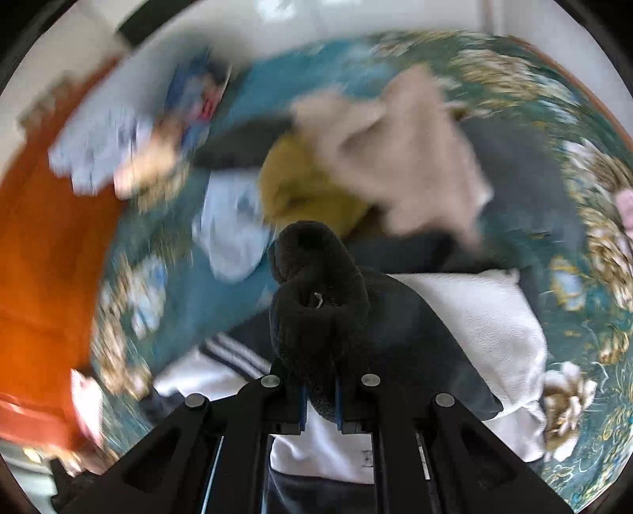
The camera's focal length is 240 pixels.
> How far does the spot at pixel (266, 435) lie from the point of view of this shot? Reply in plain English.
The spot at pixel (266, 435) lies at roughly 2.4 in from the camera.
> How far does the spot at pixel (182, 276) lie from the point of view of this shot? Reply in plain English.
The spot at pixel (182, 276) lies at roughly 18.6 in from the camera.
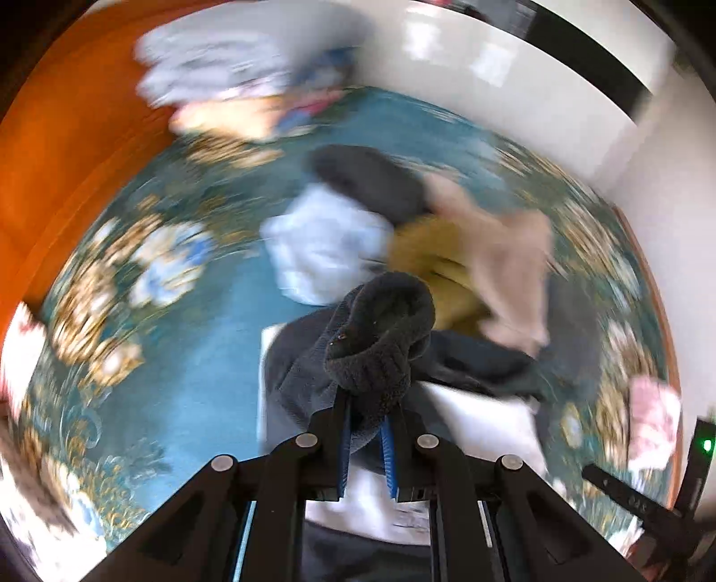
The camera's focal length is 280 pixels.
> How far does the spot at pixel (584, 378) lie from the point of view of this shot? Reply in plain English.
The spot at pixel (584, 378) lies at roughly 16.4 in from the camera.
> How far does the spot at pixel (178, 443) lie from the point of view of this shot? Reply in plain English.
The spot at pixel (178, 443) lies at roughly 11.7 in from the camera.
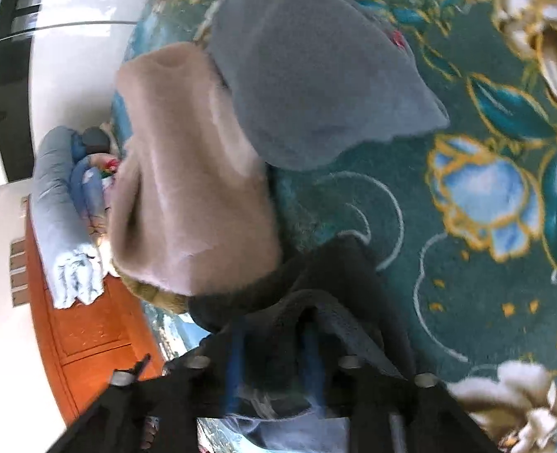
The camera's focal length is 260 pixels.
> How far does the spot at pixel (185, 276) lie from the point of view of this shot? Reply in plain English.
The spot at pixel (185, 276) lies at roughly 9.7 in from the camera.
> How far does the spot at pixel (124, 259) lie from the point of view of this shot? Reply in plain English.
The spot at pixel (124, 259) lies at roughly 11.9 in from the camera.
